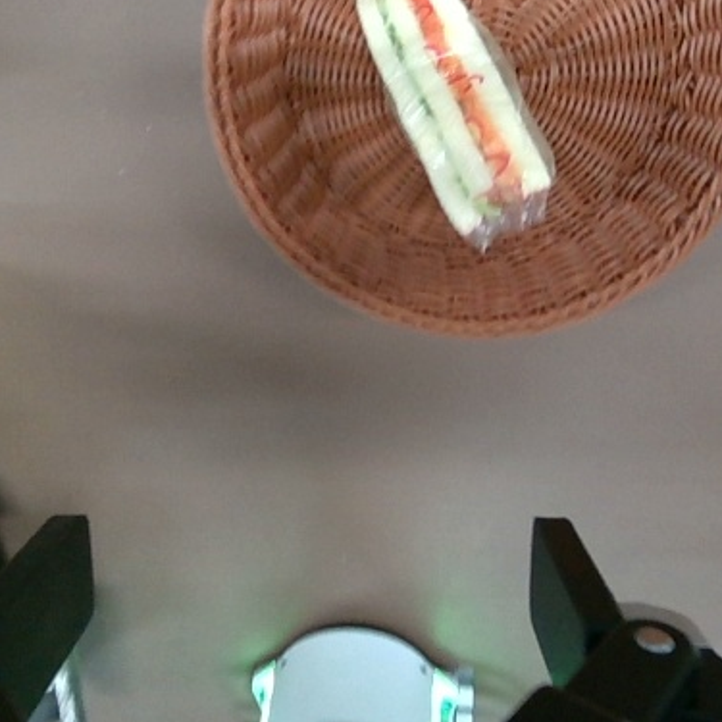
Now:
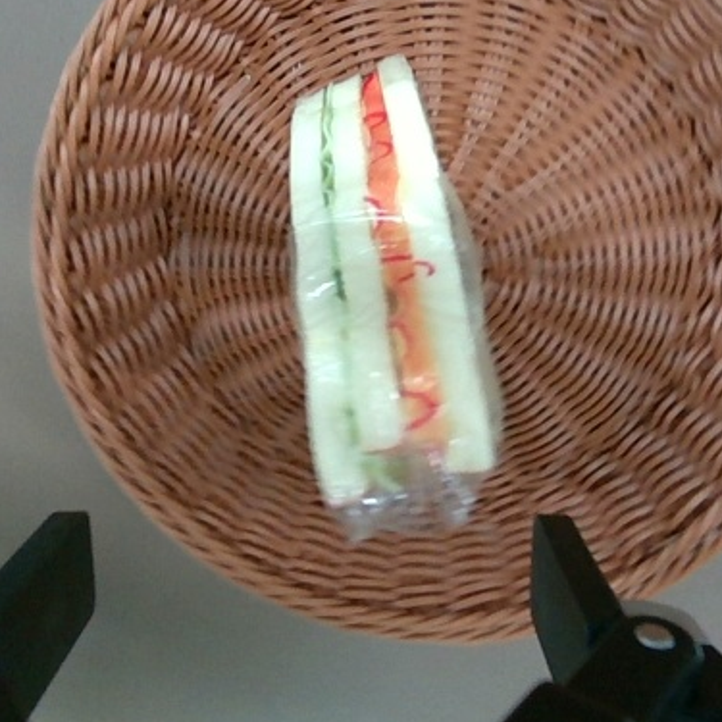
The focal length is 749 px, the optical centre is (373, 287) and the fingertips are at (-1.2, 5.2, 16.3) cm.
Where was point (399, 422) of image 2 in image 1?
[489, 174]
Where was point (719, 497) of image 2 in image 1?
[716, 173]
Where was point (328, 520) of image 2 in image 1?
[458, 272]
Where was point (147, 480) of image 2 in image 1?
[336, 279]
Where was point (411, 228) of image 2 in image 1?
[460, 56]
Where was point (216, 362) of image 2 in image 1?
[352, 195]
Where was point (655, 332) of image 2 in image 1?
[649, 73]
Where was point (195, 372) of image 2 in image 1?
[341, 205]
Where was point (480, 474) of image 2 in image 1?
[546, 190]
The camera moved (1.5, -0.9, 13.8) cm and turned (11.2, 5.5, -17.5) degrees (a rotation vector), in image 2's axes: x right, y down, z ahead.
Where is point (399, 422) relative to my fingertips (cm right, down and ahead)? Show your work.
Same point in image 1: (489, 174)
Lens distortion: small
Corrected for the turn = (489, 174) rotated by (-11.2, -5.5, 17.5) degrees = (423, 348)
Disparity in y = 348 - 422 = -74 px
Pixels from centre = 348 - 287 = 61 px
Depth = (focal length · move down - pixels from centre · move ahead) / disparity = (749 · (-0.9) - 61 · 13.8) / (-74) = (-674.1 - 841.8) / (-74) = -1515.9 / (-74) = 20.5 cm
Right of the camera = (x - centre x) · depth / focal length = (399 - 373) · 20.5 / 749 = 0.7 cm
Down from the camera = (y - centre y) · depth / focal length = (422 - 287) · 20.5 / 749 = 3.7 cm
From the fingertips = (right, down, depth) - fingertips = (0.7, 3.7, 20.5) - (-1.2, 5.2, 16.3) = (1.9, -1.5, 4.2) cm
Between the fingers? no
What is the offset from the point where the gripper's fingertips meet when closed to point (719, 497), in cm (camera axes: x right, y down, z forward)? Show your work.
Same point in image 1: (716, 173)
Lens distortion: small
Corrected for the turn = (716, 173) rotated by (-11.2, -5.5, 17.5) degrees = (630, 413)
Disparity in x = 630 - 719 = -89 px
Pixels from centre = 630 - 373 = 257 px
Depth = (focal length · move right - pixels from centre · move ahead) / disparity = (749 · 1.5 - 257 · 13.8) / (-89) = (1123.5 - 3546.6) / (-89) = -2423.1 / (-89) = 27.2 cm
Right of the camera = (x - centre x) · depth / focal length = (719 - 373) · 27.2 / 749 = 12.6 cm
Down from the camera = (y - centre y) · depth / focal length = (497 - 287) · 27.2 / 749 = 7.6 cm
From the fingertips = (right, down, depth) - fingertips = (12.6, 7.6, 27.2) - (-1.2, 5.2, 16.3) = (13.8, 2.4, 10.9) cm
Between the fingers? no
